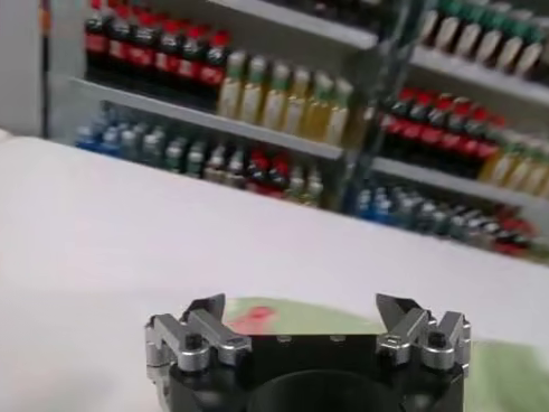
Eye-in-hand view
measured depth of the surface at x=517, y=31: 1.161 metres
the surface at x=216, y=169 or the surface at x=3, y=184 in front: The surface at x=3, y=184
line length the surface at x=517, y=31 to the surface at x=164, y=289: 1.360 metres
the surface at x=164, y=289 z-depth: 0.323 metres
